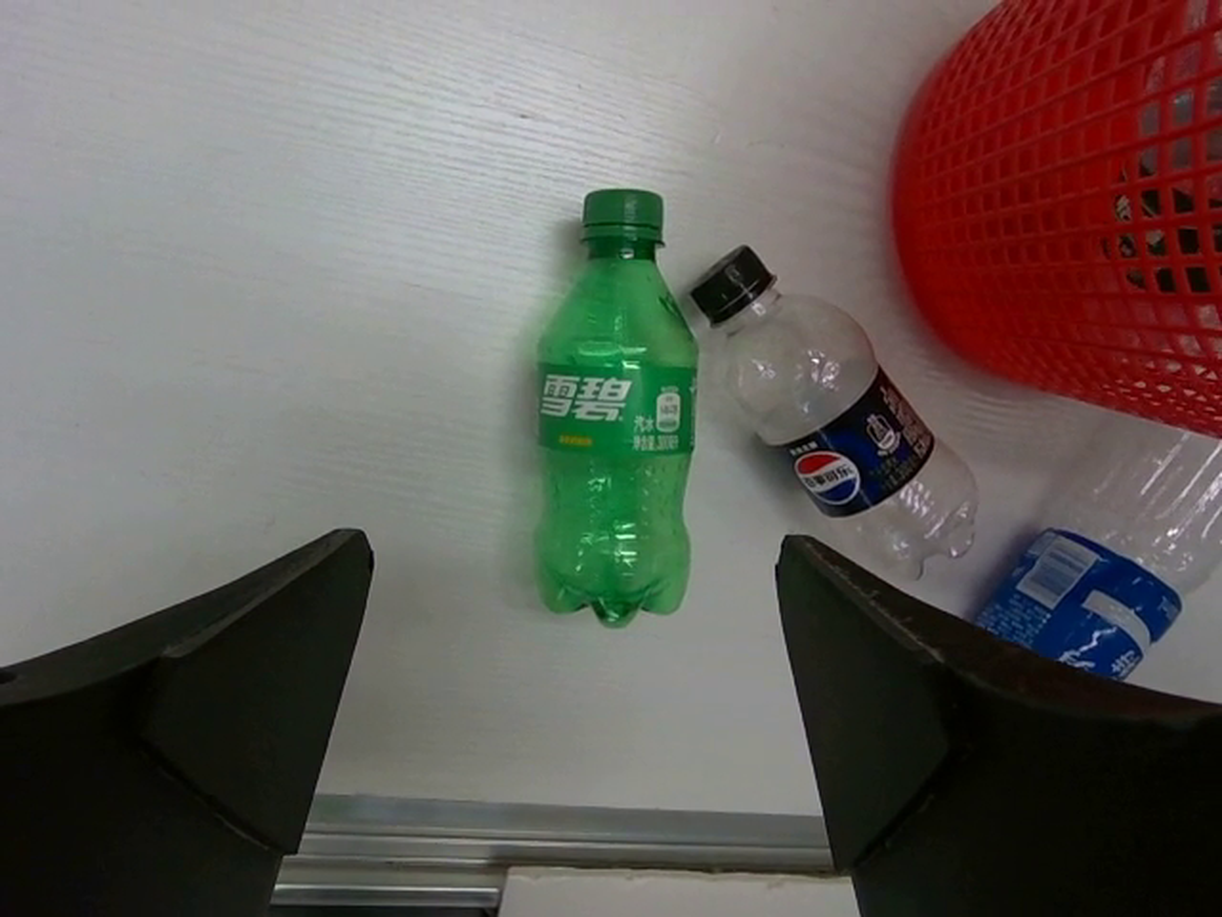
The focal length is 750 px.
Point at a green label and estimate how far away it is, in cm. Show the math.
Position in the image: (634, 409)
Edges: (539, 409), (694, 409)
Span in pixels = 694 − 539 = 155 px
True span ≈ 5.6 cm
Distance = focal length × true span ÷ span in pixels = 750 × 5.6 ÷ 155 = 27.1 cm
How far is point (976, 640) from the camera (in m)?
0.09
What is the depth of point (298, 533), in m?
0.30
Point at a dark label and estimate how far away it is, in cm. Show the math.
Position in the image: (871, 449)
Edges: (809, 493), (913, 412)
Span in pixels = √((913 − 809)² + (493 − 412)²) = 132 px
True span ≈ 5.1 cm
Distance = focal length × true span ÷ span in pixels = 750 × 5.1 ÷ 132 = 29.0 cm
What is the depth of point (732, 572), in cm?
34.5
